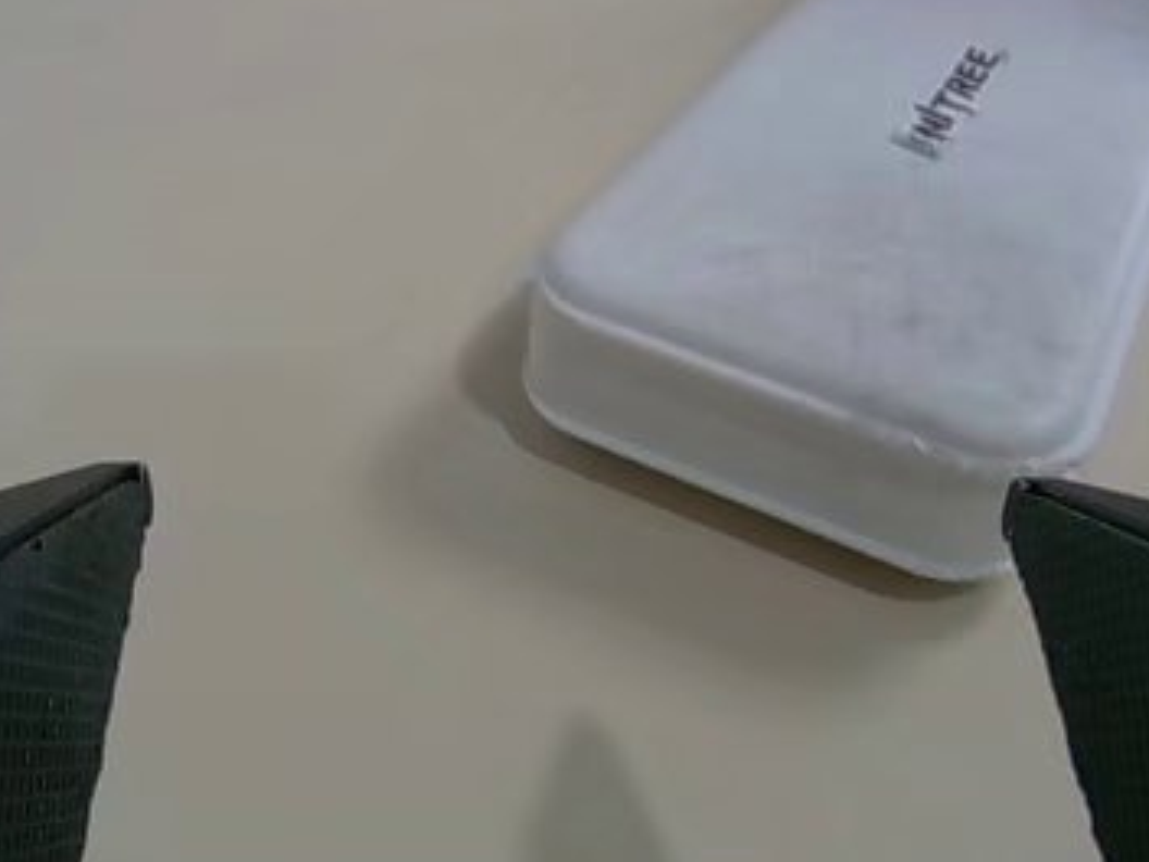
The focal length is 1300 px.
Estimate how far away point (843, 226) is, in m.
0.192
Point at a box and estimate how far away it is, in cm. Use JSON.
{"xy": [886, 236], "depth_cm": 19.0}
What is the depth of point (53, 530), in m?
0.082
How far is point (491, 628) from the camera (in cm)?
16.5
